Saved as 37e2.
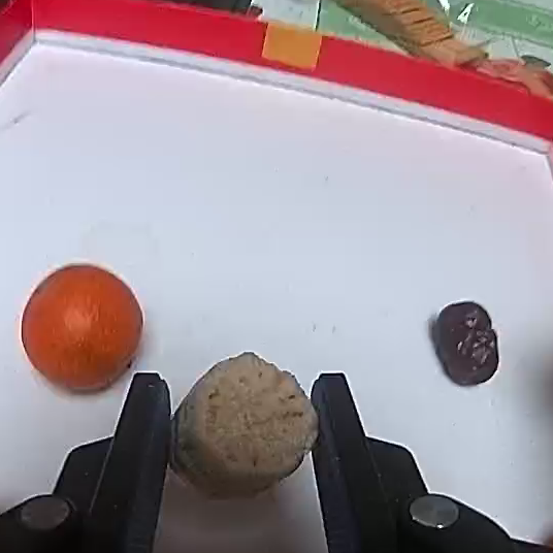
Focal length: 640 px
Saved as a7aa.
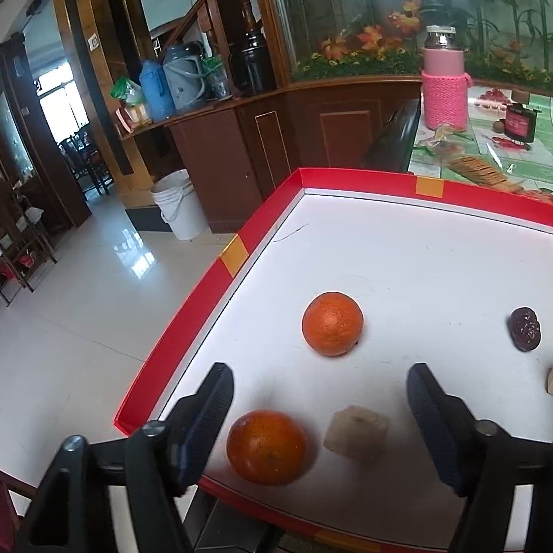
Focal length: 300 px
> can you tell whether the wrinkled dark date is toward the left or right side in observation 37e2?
right
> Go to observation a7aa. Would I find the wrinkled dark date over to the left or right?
right
